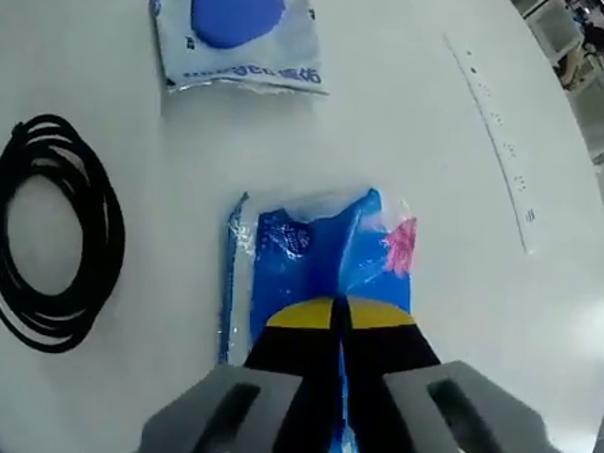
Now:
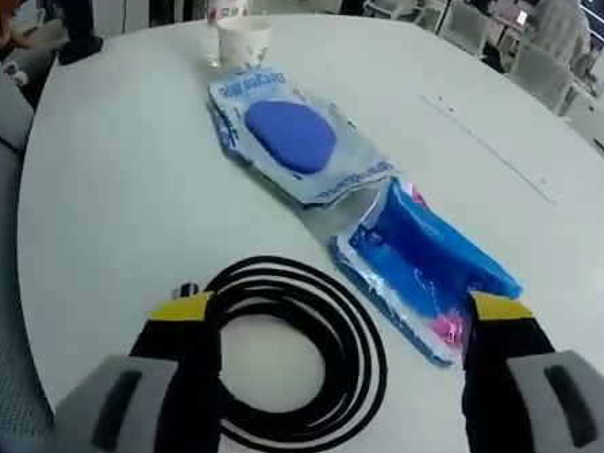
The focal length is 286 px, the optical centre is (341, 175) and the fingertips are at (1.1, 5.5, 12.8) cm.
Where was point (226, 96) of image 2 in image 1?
out of view
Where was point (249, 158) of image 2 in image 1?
[158, 9]
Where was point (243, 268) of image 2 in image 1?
[45, 124]
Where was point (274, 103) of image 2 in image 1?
out of view
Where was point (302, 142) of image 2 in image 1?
[233, 10]
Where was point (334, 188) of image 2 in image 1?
[212, 72]
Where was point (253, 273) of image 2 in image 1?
[53, 135]
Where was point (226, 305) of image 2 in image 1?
[36, 157]
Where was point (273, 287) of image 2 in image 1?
[61, 159]
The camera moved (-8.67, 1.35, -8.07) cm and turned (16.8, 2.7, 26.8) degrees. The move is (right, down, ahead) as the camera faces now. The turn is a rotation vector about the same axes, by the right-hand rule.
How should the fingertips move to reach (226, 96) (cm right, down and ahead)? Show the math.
Match in image 1: out of view, so can't triangulate
Depth ~ 29.5 cm
Right of the camera ~ -12.9 cm
Down from the camera ~ -8.9 cm
Offset = (right, down, depth) - fingertips = (-12.9, -8.9, 29.5) - (1.1, 5.5, 12.8) = (-14.0, -14.4, 16.7) cm
Between the fingers? no
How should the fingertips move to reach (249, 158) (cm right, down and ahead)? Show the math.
Match in image 1: (158, 9)
Lens distortion: too large to triangulate
Depth ~ 24.3 cm
Right of the camera ~ -8.1 cm
Down from the camera ~ -1.5 cm
Offset = (right, down, depth) - fingertips = (-8.1, -1.5, 24.3) - (1.1, 5.5, 12.8) = (-9.2, -7.0, 11.5) cm
Between the fingers? no
